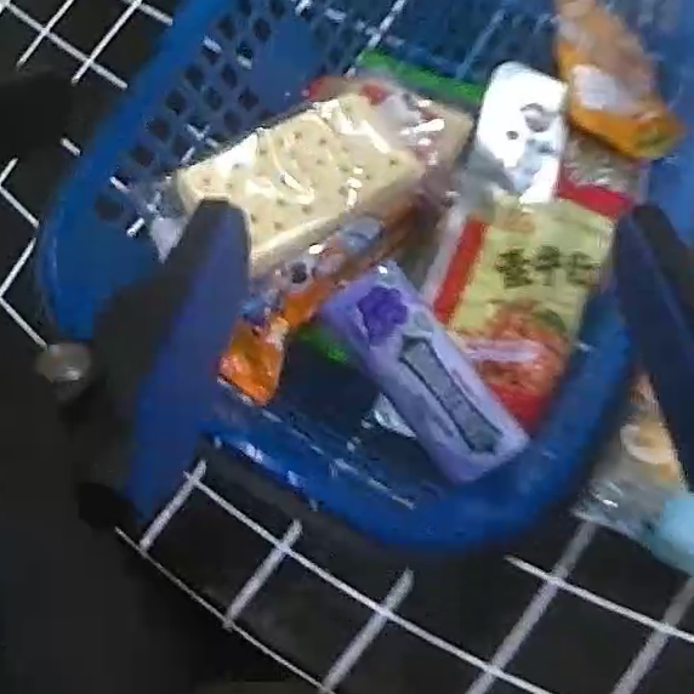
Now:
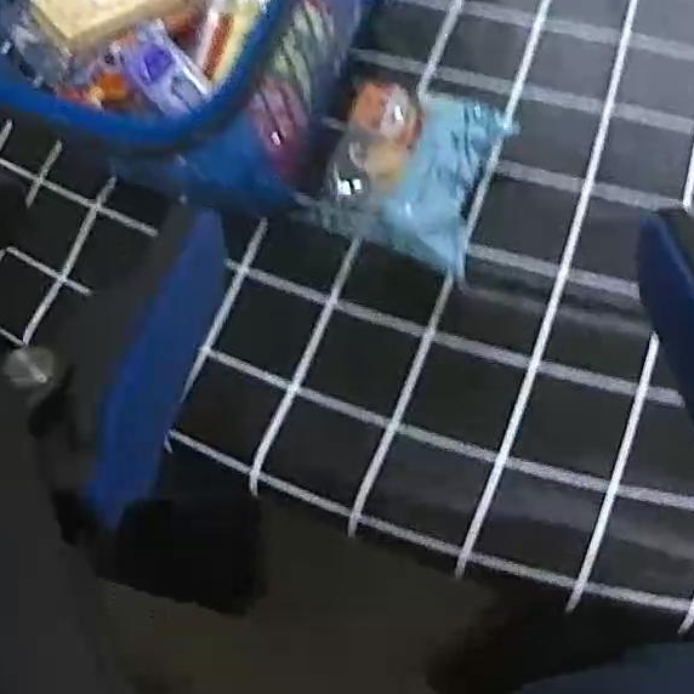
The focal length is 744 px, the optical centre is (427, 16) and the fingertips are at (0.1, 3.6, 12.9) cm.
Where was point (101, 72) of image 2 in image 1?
[284, 294]
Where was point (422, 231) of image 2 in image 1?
out of view
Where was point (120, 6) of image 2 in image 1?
[321, 206]
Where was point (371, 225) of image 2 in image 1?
[636, 529]
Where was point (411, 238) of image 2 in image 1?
[685, 554]
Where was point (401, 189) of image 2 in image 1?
[678, 508]
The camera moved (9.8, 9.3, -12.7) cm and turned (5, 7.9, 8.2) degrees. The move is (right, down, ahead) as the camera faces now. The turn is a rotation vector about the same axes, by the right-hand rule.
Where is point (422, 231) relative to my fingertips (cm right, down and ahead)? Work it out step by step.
Same point in image 1: out of view, so can't triangulate
Estimated depth ≈ 30.9 cm
Right of the camera ≈ -0.2 cm
Down from the camera ≈ 9.2 cm
Offset = (right, down, depth) − fingertips = (-0.2, 9.2, 30.9) − (0.1, 3.6, 12.9) = (-0.3, 5.6, 18.0) cm
Between the fingers? no
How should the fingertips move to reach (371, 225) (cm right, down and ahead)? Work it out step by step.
Same point in image 1: (636, 529)
Lens distortion: too large to triangulate
Estimated depth ≈ 33.0 cm
Right of the camera ≈ -2.6 cm
Down from the camera ≈ 9.5 cm
Offset = (right, down, depth) − fingertips = (-2.6, 9.5, 33.0) − (0.1, 3.6, 12.9) = (-2.7, 5.9, 20.1) cm
Between the fingers? no
